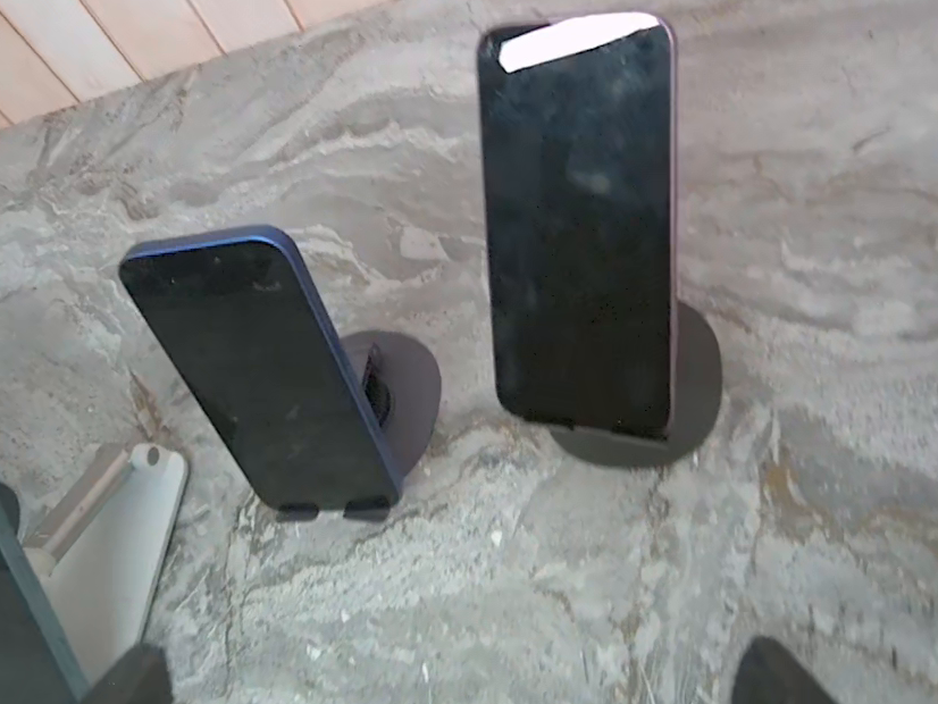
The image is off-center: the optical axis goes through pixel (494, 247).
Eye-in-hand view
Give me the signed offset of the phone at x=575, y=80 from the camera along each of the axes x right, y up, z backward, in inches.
(1.7, 2.1, -10.3)

